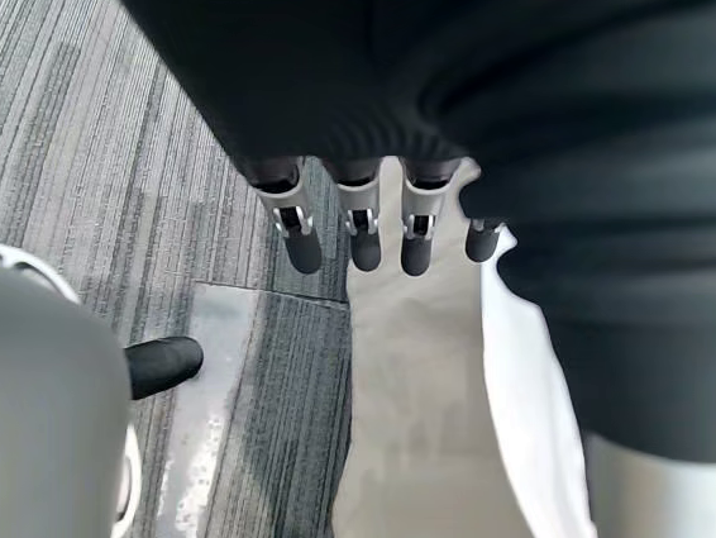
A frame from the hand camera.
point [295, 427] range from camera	51.5 centimeters
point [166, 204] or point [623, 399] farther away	Point [166, 204]
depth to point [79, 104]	54.4 centimeters
